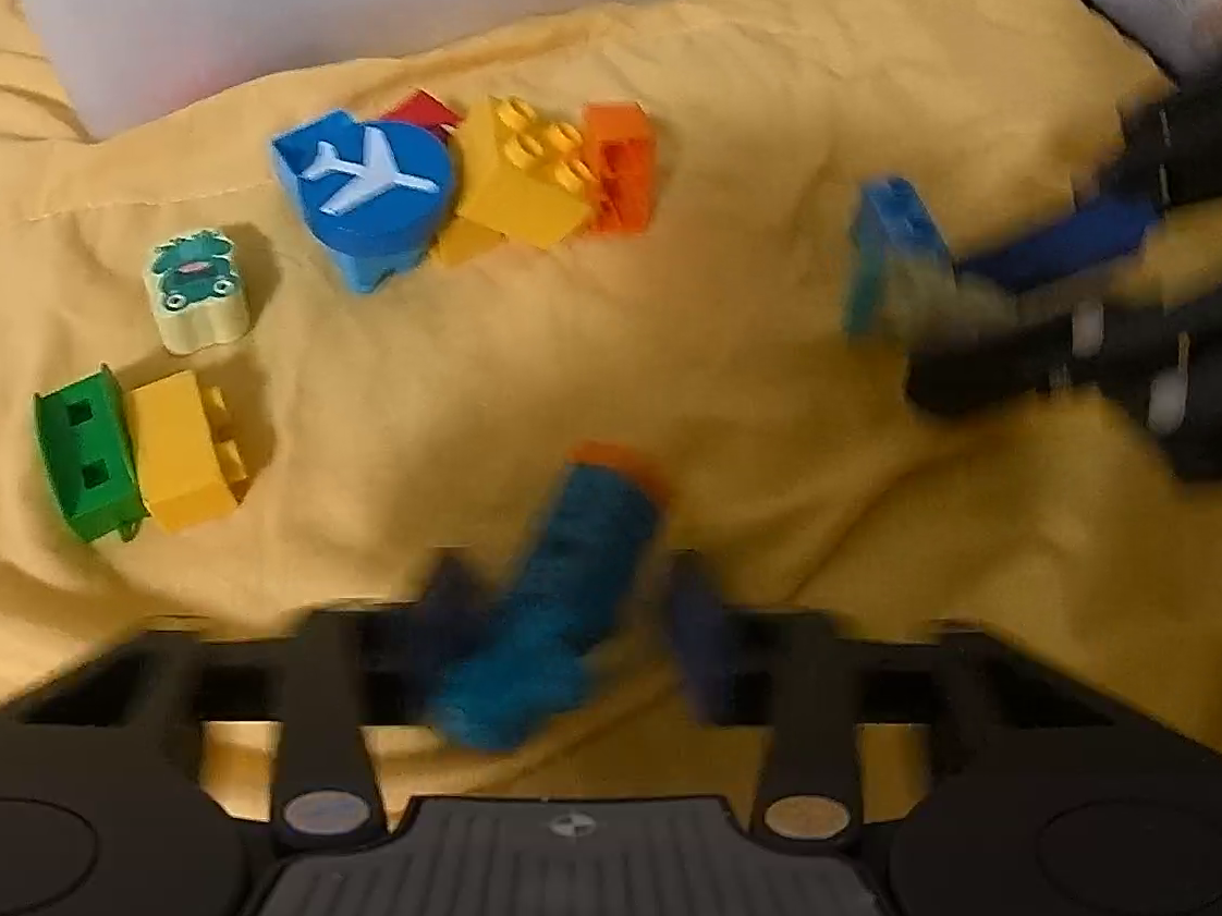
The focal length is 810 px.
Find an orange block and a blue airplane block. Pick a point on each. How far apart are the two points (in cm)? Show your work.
Orange block: pixel (619, 160), depth ≈ 19.5 cm
Blue airplane block: pixel (369, 192), depth ≈ 17.8 cm
Gap in the image plane ≈ 5.9 cm
Depth gap = 19.5 − 17.8 = 1.7 cm
Total distance = √(gap in the image plane² + depth gap²) = √(5.9² + 1.7²) = 6.1 cm
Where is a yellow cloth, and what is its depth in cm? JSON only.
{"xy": [675, 50], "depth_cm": 25.0}
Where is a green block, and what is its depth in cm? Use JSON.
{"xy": [80, 450], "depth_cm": 15.3}
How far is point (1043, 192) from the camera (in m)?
0.22
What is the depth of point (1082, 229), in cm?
14.5
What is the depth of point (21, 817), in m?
0.05
